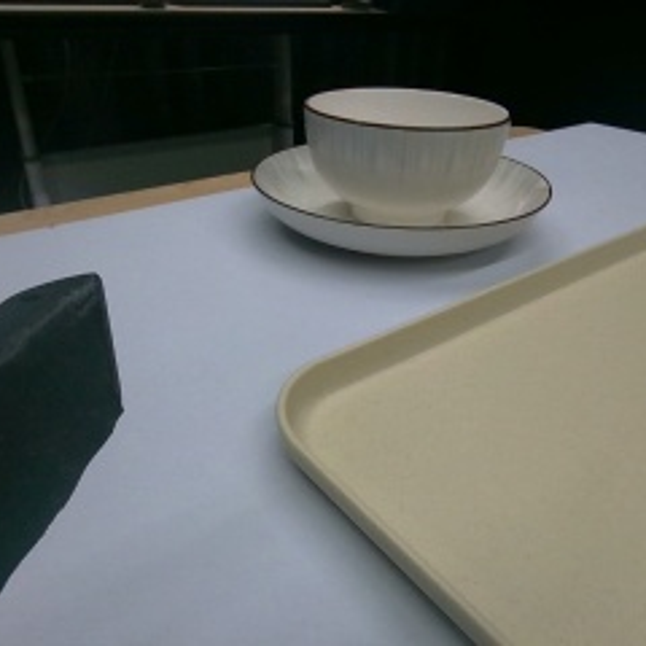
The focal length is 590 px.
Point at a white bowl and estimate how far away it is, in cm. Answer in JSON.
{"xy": [405, 141], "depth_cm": 28.5}
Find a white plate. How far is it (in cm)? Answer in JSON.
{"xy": [348, 232], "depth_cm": 29.0}
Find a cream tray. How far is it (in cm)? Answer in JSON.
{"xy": [483, 434], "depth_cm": 19.5}
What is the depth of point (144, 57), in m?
1.71
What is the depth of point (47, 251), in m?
0.31
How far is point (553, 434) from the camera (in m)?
0.20
